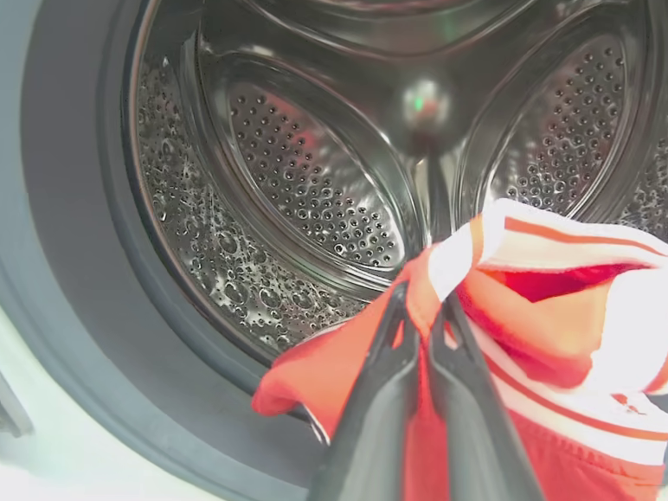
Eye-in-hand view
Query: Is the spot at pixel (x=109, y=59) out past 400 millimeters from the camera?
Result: no
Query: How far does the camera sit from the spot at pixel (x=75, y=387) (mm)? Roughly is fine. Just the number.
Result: 205
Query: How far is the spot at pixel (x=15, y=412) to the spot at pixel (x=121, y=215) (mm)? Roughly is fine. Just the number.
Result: 100
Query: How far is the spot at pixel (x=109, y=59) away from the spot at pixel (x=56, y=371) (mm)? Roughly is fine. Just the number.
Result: 132
